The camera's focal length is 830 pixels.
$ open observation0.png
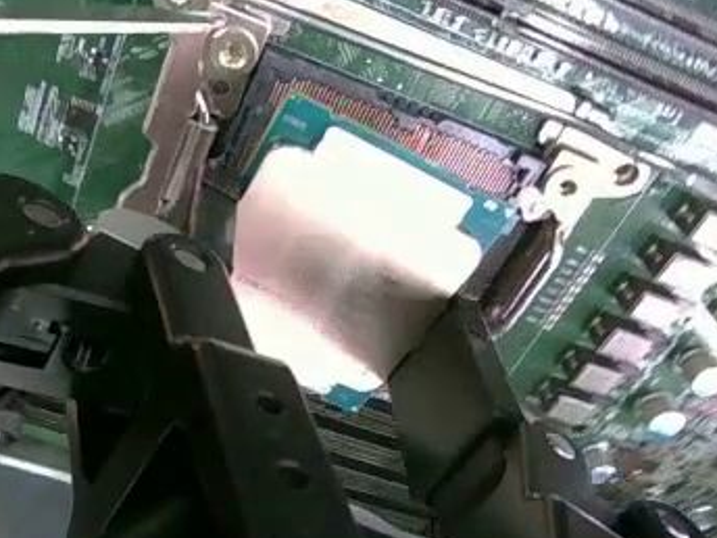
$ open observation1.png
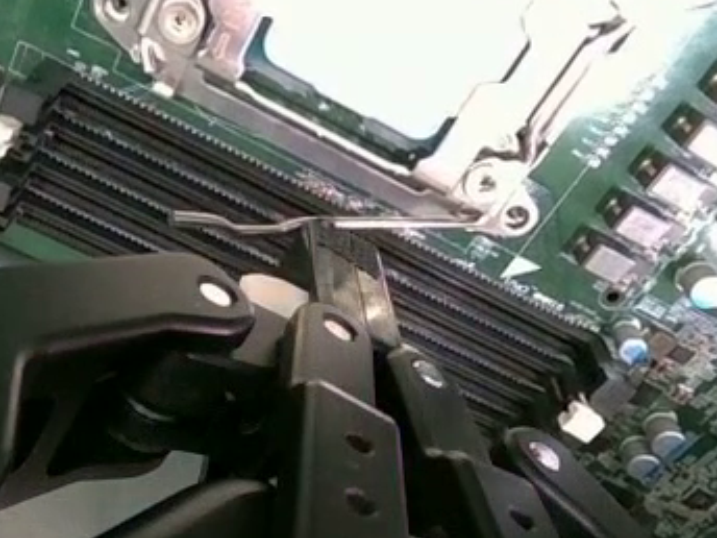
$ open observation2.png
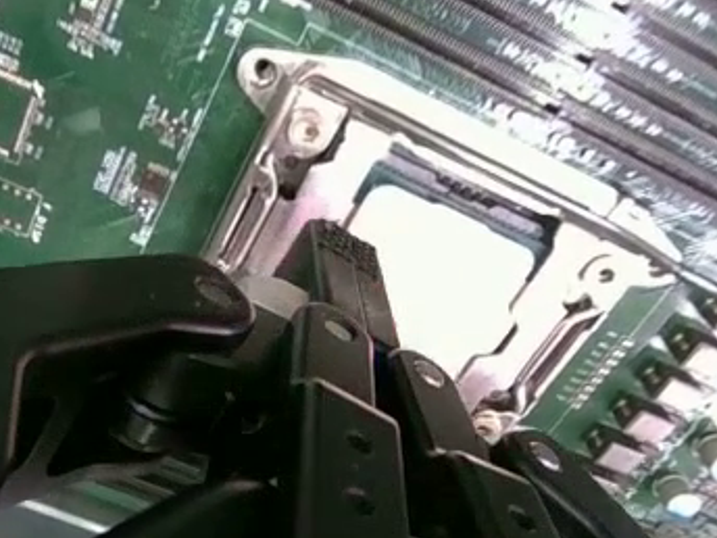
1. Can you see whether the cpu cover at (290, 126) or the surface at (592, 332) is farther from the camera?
surface at (592, 332)
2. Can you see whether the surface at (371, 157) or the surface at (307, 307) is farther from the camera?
surface at (371, 157)
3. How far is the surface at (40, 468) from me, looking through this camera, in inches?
3.7
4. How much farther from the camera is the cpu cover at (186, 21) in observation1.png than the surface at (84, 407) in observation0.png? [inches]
1.9
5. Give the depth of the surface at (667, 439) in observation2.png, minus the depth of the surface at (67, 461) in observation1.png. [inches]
4.3
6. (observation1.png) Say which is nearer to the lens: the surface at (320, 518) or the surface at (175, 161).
surface at (320, 518)
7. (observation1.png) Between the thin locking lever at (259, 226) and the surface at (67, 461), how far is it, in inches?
3.5
